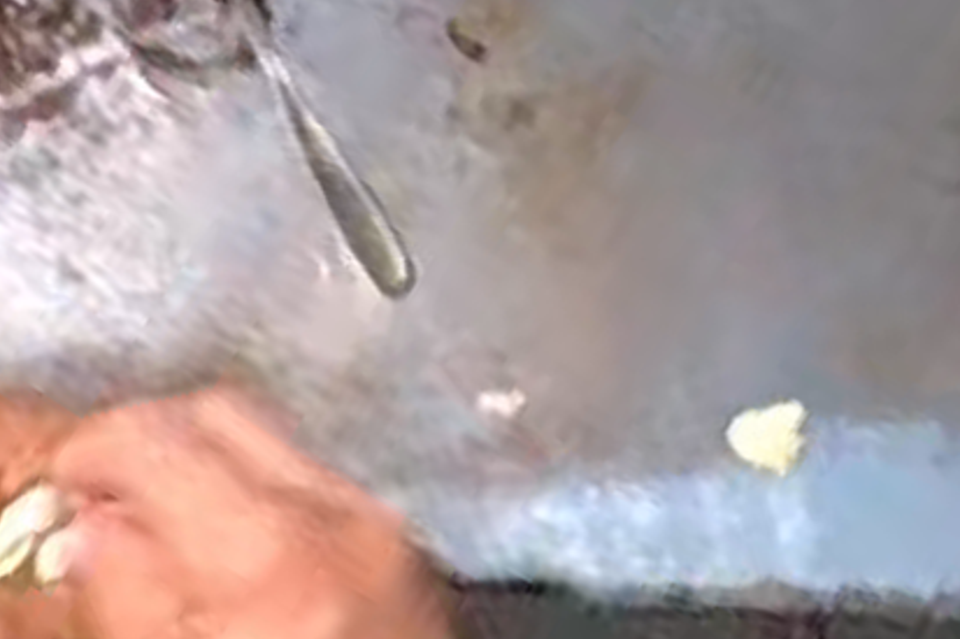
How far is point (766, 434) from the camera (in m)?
0.669
